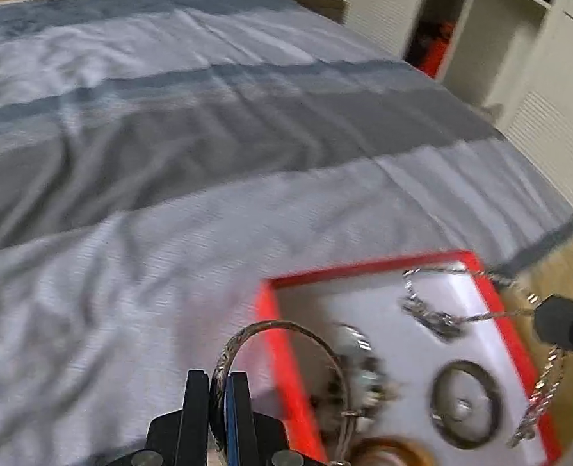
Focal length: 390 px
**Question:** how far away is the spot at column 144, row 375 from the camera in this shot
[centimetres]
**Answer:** About 22.8 centimetres from the camera.

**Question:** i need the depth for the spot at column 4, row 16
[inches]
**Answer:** Approximately 25.5 inches.

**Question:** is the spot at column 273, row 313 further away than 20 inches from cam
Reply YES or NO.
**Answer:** NO

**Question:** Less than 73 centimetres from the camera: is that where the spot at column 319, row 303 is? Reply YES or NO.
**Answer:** YES

